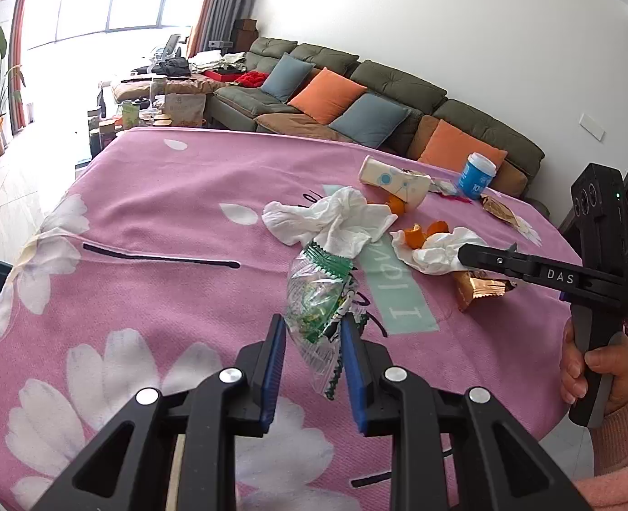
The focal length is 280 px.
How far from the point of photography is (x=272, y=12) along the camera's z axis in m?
2.132

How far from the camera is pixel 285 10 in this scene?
2.012m

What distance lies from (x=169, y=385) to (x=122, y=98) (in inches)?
84.58

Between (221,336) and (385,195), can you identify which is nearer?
(221,336)

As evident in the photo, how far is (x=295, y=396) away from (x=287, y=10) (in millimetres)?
3156

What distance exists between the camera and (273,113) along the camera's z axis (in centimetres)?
155.3

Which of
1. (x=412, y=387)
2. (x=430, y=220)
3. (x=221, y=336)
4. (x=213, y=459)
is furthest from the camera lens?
(x=430, y=220)

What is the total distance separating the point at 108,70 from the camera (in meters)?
2.460

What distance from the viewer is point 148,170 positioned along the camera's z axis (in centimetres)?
22.6

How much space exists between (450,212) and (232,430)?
0.360 metres

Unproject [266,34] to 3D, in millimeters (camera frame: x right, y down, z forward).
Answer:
(-510, -2356, 2284)

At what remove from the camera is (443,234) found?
232mm

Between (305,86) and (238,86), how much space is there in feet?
1.914

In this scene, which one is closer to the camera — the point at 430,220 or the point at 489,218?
the point at 430,220

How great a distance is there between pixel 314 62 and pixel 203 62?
1160 mm

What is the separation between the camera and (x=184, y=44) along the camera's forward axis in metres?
2.287

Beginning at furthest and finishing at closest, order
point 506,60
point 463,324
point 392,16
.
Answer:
point 392,16, point 506,60, point 463,324

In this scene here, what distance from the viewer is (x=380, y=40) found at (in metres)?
1.523

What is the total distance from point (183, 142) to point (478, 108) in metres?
1.616

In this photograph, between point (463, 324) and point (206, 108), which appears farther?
point (206, 108)

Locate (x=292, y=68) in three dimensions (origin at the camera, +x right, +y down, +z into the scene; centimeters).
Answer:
(-15.8, -136.4, 172.4)

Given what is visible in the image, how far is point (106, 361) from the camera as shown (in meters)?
0.101

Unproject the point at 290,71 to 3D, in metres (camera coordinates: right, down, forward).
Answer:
(-0.171, -1.346, 1.730)
